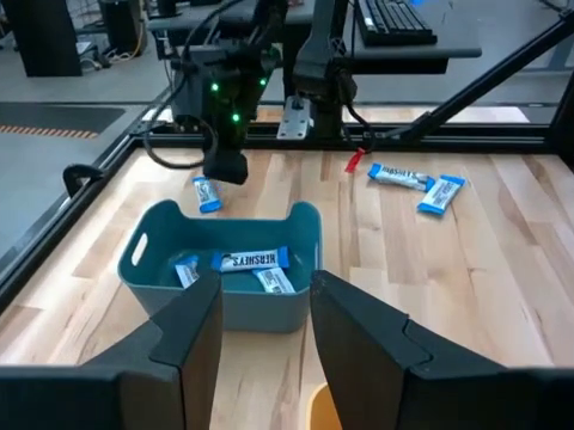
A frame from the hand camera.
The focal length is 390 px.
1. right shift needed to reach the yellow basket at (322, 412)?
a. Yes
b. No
a. Yes
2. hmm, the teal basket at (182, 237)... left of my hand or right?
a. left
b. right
a. left
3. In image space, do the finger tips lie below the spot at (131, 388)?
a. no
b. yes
a. no
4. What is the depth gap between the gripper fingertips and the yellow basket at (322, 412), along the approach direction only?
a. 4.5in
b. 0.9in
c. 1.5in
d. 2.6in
a. 4.5in
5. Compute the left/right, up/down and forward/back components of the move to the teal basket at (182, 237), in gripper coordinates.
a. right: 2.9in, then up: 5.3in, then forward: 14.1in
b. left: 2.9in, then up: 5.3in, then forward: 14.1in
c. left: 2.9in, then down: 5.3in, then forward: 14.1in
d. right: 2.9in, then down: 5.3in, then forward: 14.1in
c. left: 2.9in, then down: 5.3in, then forward: 14.1in
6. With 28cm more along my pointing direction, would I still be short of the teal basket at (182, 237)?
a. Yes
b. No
a. Yes
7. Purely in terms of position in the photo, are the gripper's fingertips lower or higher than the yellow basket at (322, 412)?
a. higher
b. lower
a. higher
